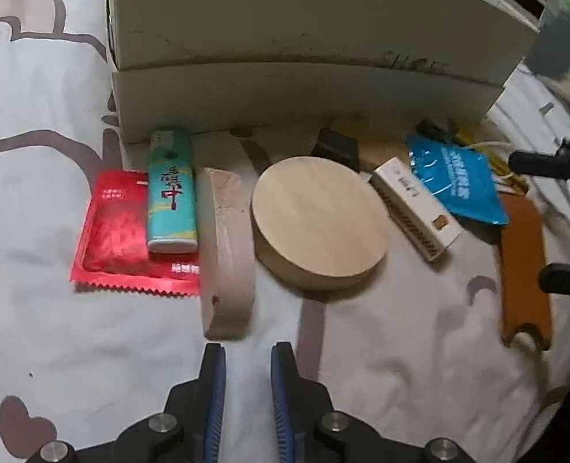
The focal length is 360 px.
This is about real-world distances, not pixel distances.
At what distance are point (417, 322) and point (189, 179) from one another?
0.127 meters

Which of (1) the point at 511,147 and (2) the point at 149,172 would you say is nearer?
(2) the point at 149,172

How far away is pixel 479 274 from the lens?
18.5 cm

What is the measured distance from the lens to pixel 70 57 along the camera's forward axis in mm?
210

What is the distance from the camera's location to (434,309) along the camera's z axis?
0.163 m

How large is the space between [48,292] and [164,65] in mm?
115

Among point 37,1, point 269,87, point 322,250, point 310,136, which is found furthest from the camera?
point 37,1

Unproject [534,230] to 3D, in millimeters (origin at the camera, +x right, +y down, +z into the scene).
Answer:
(170, -5, 198)

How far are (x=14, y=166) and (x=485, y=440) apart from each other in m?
0.286

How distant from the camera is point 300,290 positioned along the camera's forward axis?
0.495 ft

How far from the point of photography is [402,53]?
193 mm

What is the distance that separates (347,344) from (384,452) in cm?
7.7

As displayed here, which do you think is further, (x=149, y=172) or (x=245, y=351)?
(x=149, y=172)

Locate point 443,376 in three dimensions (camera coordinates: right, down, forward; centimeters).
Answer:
(7.7, 6.6, 14.7)

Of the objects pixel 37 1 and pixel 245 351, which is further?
pixel 37 1

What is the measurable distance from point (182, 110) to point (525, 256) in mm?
221

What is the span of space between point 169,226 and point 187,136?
65 millimetres

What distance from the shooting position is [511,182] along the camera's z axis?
24.9 centimetres

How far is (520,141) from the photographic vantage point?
0.303 m

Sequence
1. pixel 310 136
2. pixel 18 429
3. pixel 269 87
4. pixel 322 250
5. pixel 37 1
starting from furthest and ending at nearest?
pixel 37 1
pixel 310 136
pixel 269 87
pixel 322 250
pixel 18 429

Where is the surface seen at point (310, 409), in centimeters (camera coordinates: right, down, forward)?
(0.8, 4.5, 8.3)

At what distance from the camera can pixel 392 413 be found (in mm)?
132

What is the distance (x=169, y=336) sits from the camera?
0.126 m
